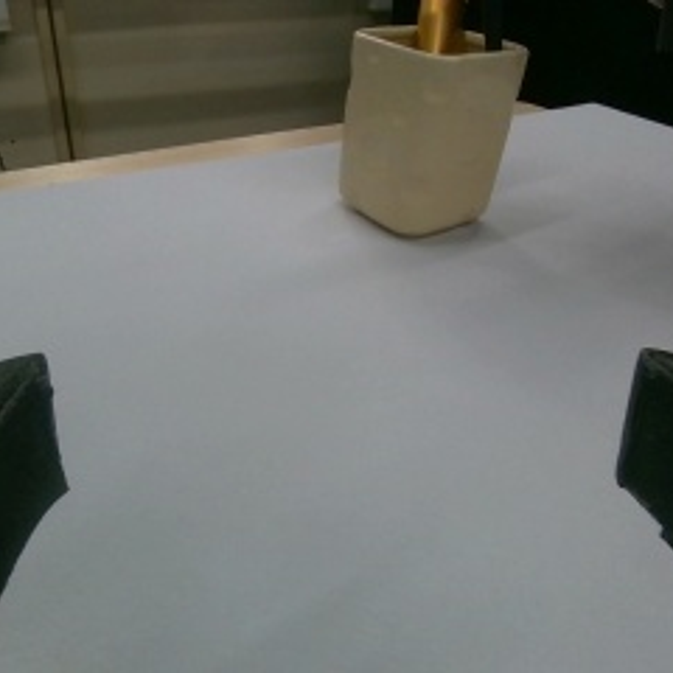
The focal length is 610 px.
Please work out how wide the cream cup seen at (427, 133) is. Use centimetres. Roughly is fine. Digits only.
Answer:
10
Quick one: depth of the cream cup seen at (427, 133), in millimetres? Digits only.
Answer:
336
